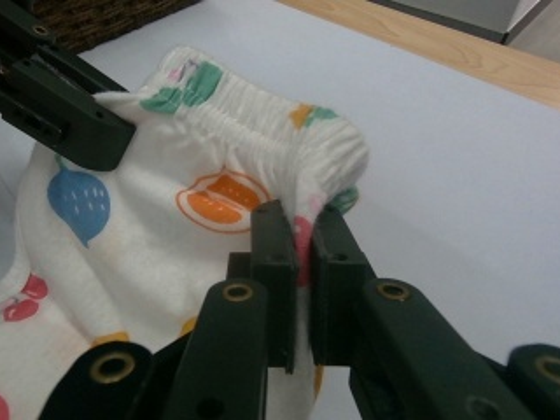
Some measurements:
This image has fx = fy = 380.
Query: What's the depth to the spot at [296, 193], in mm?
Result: 93 mm from the camera.
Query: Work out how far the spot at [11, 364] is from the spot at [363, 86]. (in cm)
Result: Roughly 27 cm in a straight line.
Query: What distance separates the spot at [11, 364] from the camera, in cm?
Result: Maybe 13 cm.
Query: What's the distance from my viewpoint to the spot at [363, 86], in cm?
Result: Somewhere near 29 cm.
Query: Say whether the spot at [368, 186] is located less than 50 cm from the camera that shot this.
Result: yes
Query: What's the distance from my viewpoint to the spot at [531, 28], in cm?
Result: 160 cm, roughly.
